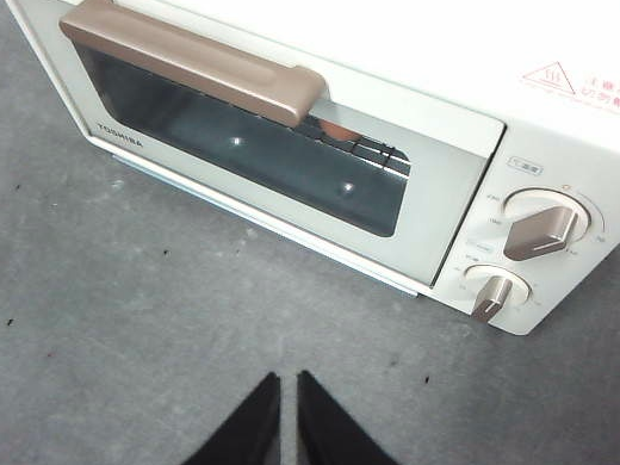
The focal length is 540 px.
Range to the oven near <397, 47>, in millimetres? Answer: About 230 mm
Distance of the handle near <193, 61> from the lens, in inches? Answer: About 10 in
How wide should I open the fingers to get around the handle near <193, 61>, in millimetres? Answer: About 24 mm
